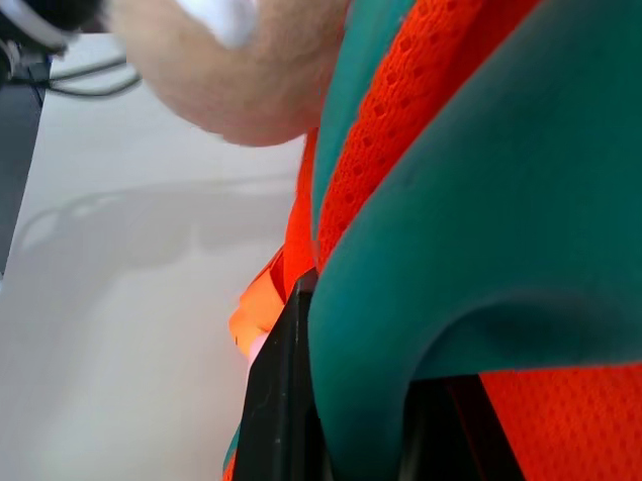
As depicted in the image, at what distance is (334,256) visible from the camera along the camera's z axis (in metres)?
0.059

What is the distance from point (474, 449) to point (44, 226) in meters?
0.335

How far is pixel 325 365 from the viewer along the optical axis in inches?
2.25

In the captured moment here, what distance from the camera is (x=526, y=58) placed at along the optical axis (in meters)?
0.046

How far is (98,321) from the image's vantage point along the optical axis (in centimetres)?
26.1

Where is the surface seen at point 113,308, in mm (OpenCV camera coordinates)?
(-140, 46, 267)

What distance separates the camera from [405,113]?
0.059 meters

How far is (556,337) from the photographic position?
0.206ft

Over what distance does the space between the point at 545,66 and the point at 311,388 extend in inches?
2.10

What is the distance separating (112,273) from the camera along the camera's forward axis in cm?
28.0

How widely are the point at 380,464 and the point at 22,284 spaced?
30.1 centimetres

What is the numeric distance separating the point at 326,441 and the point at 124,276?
10.30 inches

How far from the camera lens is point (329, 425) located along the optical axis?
0.193 feet

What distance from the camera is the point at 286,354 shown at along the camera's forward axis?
0.218ft

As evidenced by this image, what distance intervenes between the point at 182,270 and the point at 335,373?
0.827 ft

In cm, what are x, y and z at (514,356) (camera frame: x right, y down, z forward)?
(3.1, 1.9, 6.4)

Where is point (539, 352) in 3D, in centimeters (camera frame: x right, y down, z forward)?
(3.5, 1.8, 6.4)

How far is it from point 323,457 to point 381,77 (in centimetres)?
5.6
